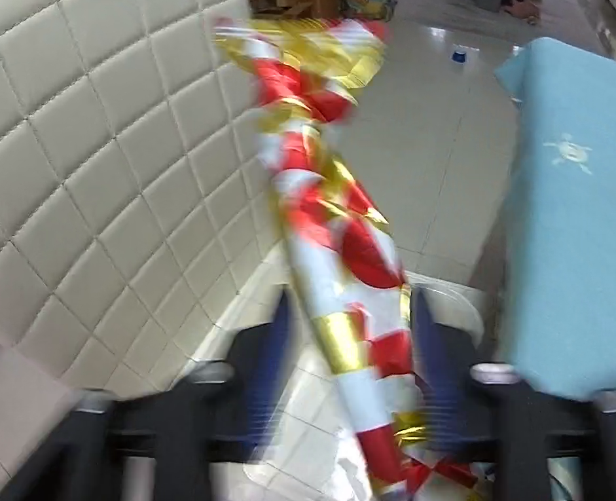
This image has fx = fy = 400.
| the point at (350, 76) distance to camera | 4in |
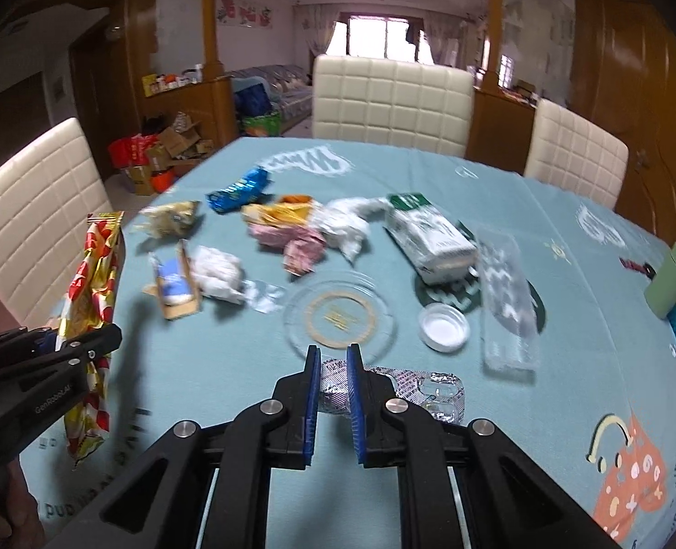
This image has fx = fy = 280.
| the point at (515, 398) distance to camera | 7in |
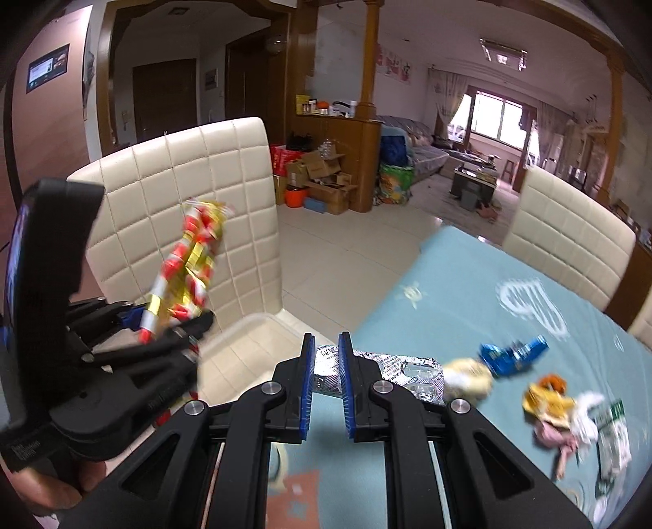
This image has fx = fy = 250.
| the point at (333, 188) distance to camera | 82in |
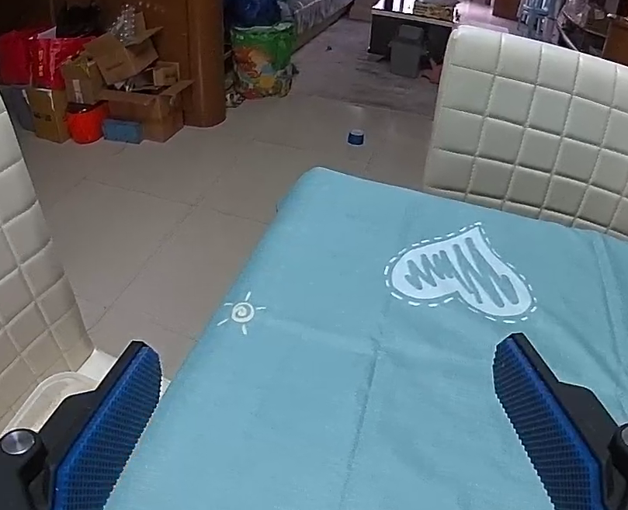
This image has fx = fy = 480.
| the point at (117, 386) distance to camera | 4in |
